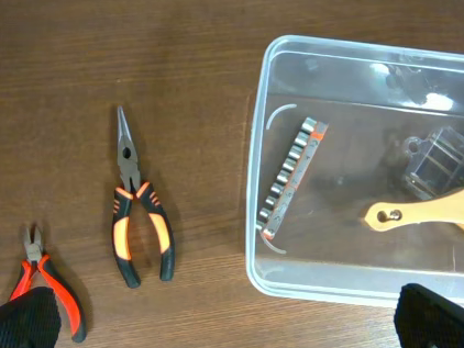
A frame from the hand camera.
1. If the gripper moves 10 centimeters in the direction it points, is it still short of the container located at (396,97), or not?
yes
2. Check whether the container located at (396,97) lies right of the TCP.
yes
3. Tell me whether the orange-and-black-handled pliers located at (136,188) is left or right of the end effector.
left
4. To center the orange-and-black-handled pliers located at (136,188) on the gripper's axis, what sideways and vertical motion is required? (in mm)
left: 84 / down: 79
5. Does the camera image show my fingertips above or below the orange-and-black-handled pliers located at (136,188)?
below
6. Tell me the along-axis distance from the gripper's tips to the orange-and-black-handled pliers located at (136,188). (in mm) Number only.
218
